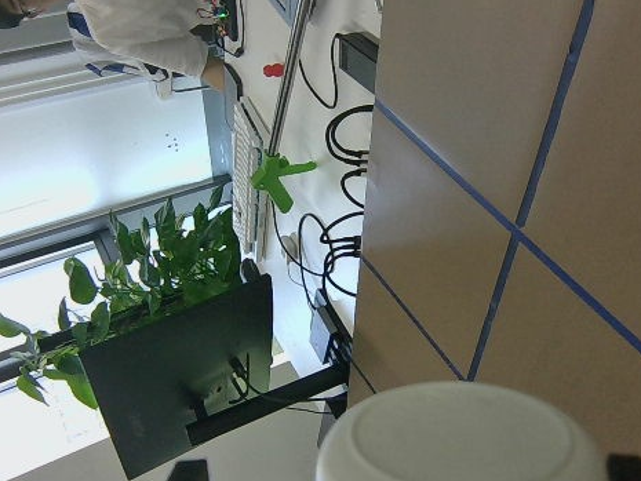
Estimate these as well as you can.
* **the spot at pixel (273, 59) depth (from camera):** 42.9 inches
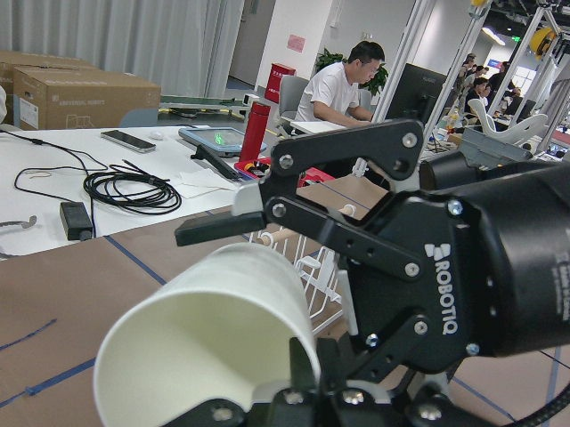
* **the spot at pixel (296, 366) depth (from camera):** 5.3 inches
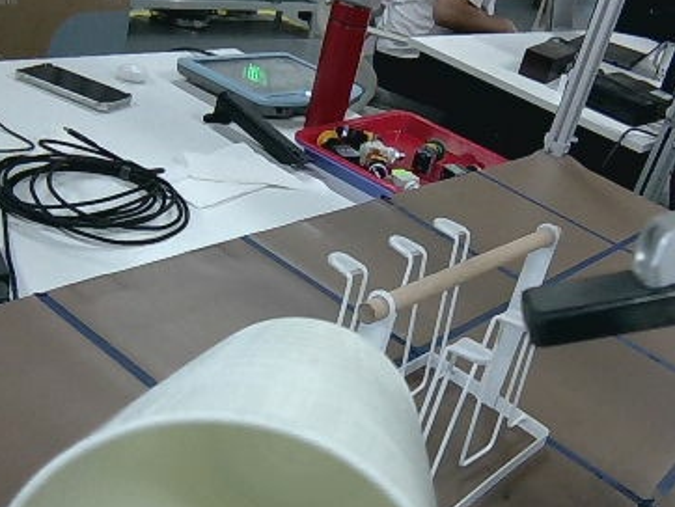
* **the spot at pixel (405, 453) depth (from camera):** 6.4 inches
